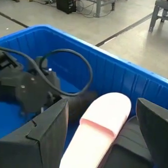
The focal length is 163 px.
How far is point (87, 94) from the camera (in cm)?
44.4
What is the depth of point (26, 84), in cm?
28.2
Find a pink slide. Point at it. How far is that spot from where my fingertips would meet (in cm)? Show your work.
Where the fingertips would meet: at (106, 105), depth ~ 10.9 cm
Pink slide: at (103, 120), depth ~ 38.8 cm
Forward = object depth - fingertip depth = 38.8 - 10.9 = 27.9 cm
Right of the fingertips ~ 2.0 cm
Down from the fingertips ~ 8.4 cm
Total distance = sqrt(forward**2 + right**2 + down**2) = sqrt(27.9**2 + 2.0**2 + 8.4**2) = 29.2 cm
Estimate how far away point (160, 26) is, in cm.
318.1
